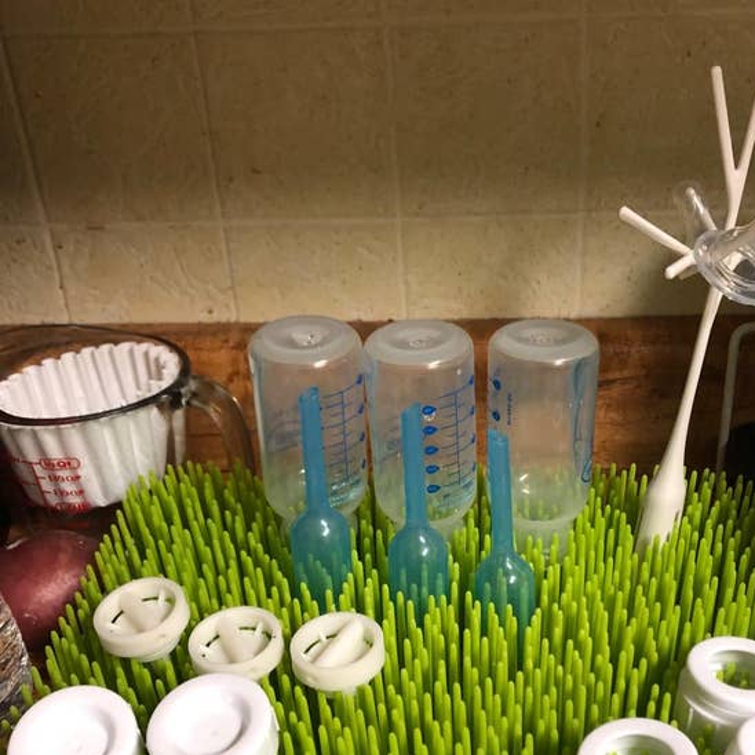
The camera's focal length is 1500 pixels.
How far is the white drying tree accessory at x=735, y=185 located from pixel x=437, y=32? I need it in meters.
That's roughly 0.186 m.
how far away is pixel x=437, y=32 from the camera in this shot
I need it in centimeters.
Roughly 71.8 cm.
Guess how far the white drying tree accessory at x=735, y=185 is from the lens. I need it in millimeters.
Its depth is about 619 mm.
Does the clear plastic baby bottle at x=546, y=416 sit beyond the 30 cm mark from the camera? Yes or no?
yes
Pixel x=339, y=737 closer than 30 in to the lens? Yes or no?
yes
